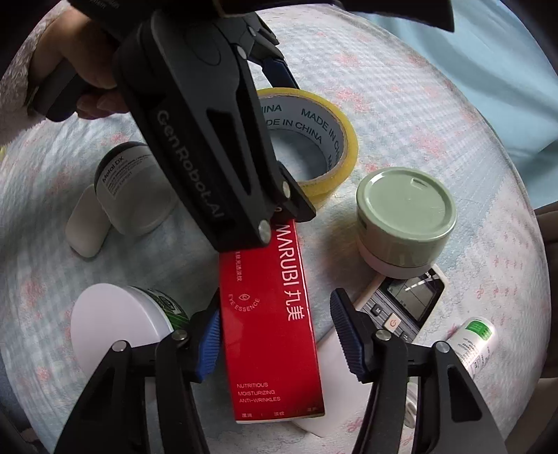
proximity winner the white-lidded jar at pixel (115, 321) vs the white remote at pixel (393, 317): white-lidded jar
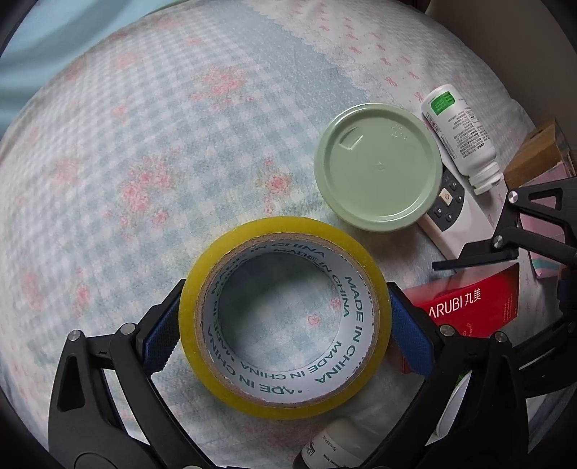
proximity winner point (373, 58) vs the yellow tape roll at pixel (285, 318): yellow tape roll at pixel (285, 318)
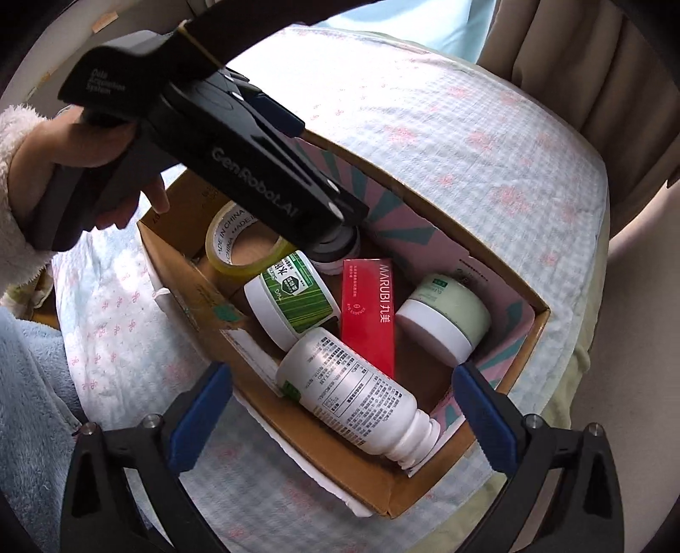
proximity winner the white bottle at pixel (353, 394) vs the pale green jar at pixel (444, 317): white bottle
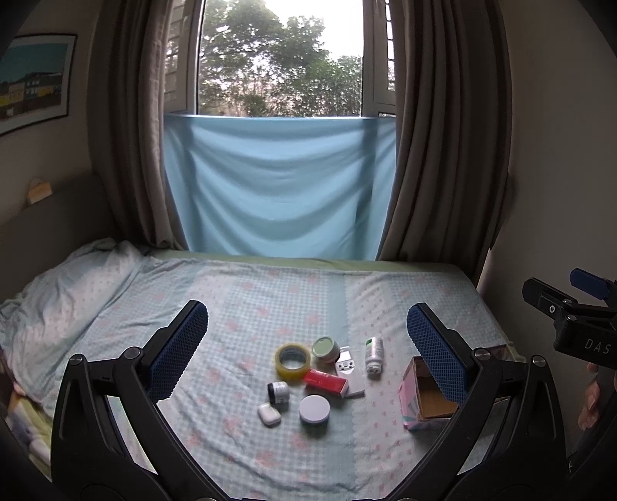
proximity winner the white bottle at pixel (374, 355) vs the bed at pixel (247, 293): white bottle
